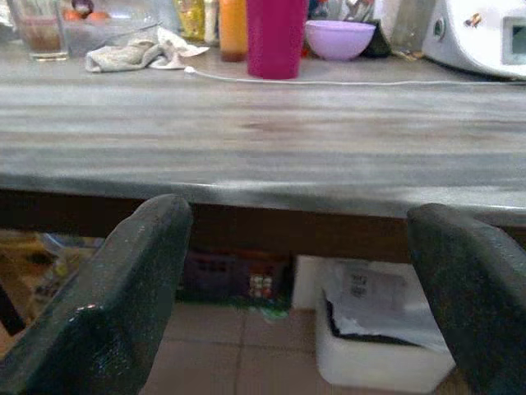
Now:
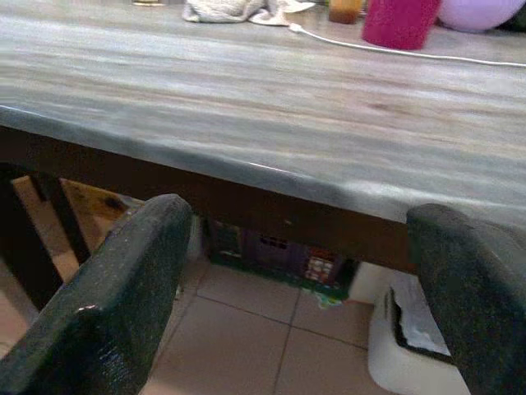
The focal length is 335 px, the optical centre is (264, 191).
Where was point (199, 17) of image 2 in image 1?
[100, 68]
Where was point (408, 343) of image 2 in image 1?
[340, 332]
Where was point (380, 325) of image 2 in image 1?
[321, 326]
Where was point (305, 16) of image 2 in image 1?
[202, 59]
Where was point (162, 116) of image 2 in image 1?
[60, 154]
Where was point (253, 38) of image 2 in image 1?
[152, 81]
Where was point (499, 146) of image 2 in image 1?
[334, 145]
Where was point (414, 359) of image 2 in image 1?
[352, 348]
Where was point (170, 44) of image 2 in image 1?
[72, 93]
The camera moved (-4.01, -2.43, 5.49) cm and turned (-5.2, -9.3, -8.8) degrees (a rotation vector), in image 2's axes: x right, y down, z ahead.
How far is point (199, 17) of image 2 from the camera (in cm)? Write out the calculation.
In image 1: (100, 68)
Lens distortion: small
Without the rotation = (100, 68) rotated by (5.2, 9.3, 8.8) degrees = (180, 21)
Shift in x = 180 - 199 = -19 px
Pixels from centre = 180 - 264 = -84 px
Depth = (focal length * move right - pixels from centre * move ahead) / shift = (335 * (-4.01) - (-84) * 5.49) / (-19) = (-1343.35 - (-461.16)) / (-19) = -882.19 / (-19) = 46.4 cm
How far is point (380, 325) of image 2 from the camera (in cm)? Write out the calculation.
In image 1: (321, 326)
Lens distortion: small
Without the rotation = (321, 326) rotated by (5.2, 9.3, 8.8) degrees = (356, 307)
Shift in x = 356 - 380 = -24 px
Pixels from centre = 356 - 264 = 92 px
Depth = (focal length * move right - pixels from centre * move ahead) / shift = (335 * (-4.01) - 92 * 5.49) / (-24) = (-1343.35 - 505.08) / (-24) = -1848.43 / (-24) = 77.0 cm
